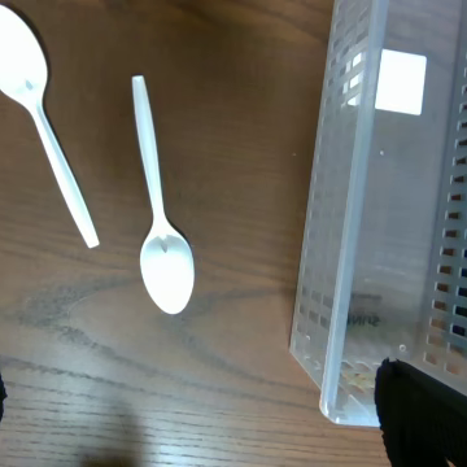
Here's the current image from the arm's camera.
<question>Where's the white spoon at x=165, y=251 relative to the claw, left or right?</question>
<answer>left</answer>
<question>What's the remaining forward stroke to the white spoon at x=165, y=251 (centimeters)? A rough figure will do. Digits only.</question>
<answer>19</answer>
